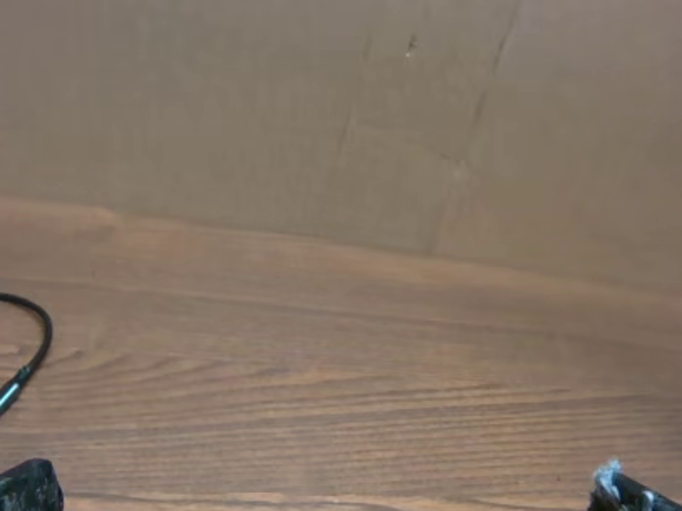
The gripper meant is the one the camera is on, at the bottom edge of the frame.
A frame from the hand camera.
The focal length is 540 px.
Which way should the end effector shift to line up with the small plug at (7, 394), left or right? left
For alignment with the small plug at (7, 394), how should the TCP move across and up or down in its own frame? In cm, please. left 18.7cm, then down 11.4cm
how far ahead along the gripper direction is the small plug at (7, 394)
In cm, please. ~18.6cm
